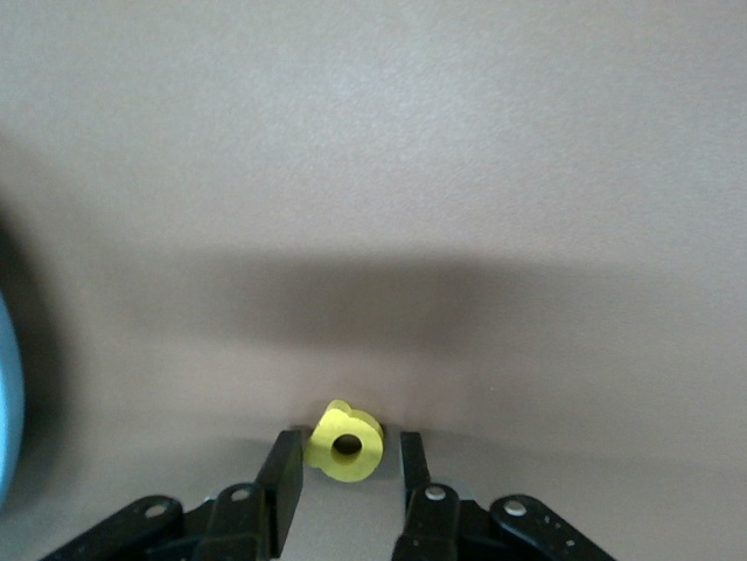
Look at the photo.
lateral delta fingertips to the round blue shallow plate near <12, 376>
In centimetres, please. left by 9.7
